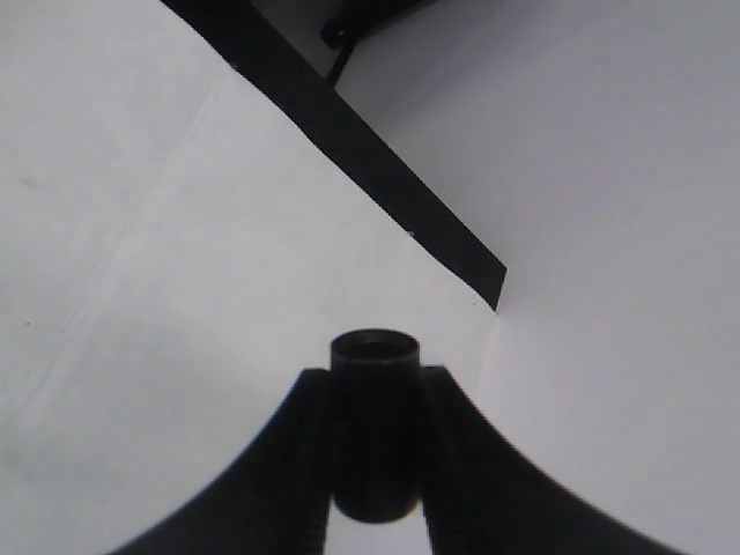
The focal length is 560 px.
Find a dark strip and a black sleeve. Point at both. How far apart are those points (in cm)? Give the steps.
Dark strip: at (347, 150), depth ≈ 50.9 cm
Black sleeve: at (374, 423), depth ≈ 10.9 cm
Offset in the image plane ≈ 12.6 cm
Depth offset = 50.9 - 10.9 = 40.0 cm
Total distance = sqrt(offset in the image plane^2 + depth offset^2) = sqrt(12.6^2 + 40.0^2) = 41.9 cm
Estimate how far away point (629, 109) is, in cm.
67.6
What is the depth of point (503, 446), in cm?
8.6
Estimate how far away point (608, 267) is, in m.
0.575
